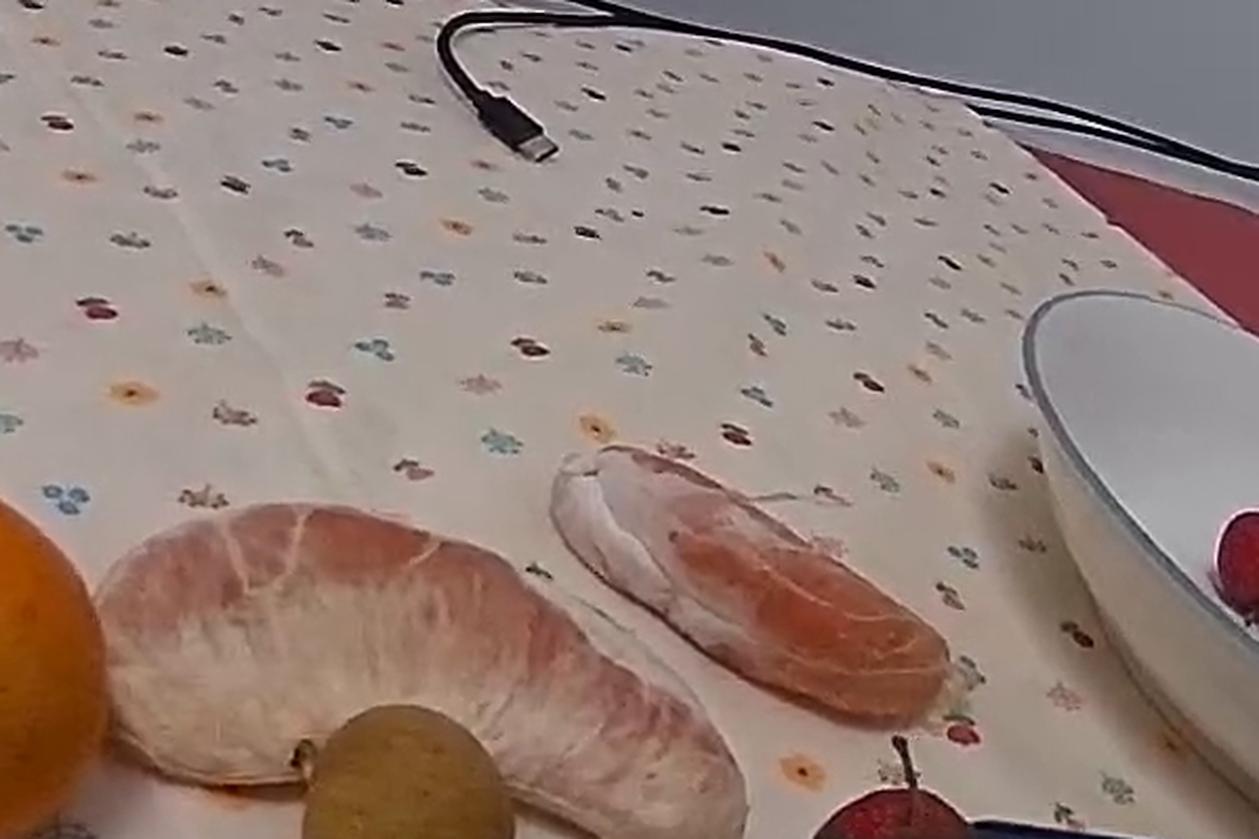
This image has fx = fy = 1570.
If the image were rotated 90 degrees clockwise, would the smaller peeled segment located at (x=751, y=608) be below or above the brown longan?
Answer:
Below.
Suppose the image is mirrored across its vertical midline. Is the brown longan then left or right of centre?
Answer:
Right.
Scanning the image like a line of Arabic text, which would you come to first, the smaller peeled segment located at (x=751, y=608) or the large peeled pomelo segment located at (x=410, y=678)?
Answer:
The smaller peeled segment.
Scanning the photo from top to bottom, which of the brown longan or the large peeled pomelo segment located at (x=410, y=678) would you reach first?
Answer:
The large peeled pomelo segment.
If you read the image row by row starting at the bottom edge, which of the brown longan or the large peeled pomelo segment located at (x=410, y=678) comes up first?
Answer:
The brown longan.
